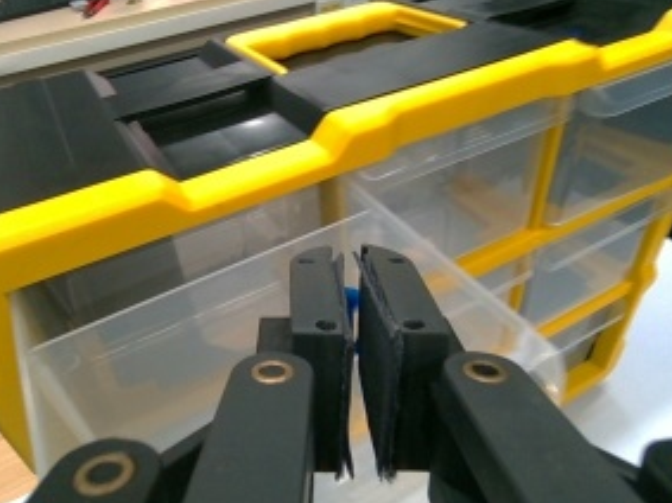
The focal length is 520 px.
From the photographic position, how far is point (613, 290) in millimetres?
389

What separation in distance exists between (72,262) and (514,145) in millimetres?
196

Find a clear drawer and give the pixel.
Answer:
(195, 333)

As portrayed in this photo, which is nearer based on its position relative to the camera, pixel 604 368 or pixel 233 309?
pixel 233 309

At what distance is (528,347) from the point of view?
11.0cm

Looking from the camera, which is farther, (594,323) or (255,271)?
(594,323)

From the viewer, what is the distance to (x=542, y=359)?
10.8cm

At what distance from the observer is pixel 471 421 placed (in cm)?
6.4

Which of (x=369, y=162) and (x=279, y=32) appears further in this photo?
(x=279, y=32)

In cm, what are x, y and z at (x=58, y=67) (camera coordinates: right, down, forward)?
(-62.1, -41.3, 110.0)

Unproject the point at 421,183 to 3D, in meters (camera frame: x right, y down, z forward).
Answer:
(0.036, -0.029, 0.227)

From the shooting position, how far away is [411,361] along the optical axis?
81 millimetres

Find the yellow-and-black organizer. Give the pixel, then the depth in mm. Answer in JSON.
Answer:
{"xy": [359, 131], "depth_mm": 182}

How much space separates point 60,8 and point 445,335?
1531mm

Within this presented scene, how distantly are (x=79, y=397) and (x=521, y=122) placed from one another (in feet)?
0.66

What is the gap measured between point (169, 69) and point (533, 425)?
24.9 centimetres

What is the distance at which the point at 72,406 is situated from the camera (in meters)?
0.14

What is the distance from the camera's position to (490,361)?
0.248 ft

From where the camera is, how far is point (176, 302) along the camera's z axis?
0.15 metres
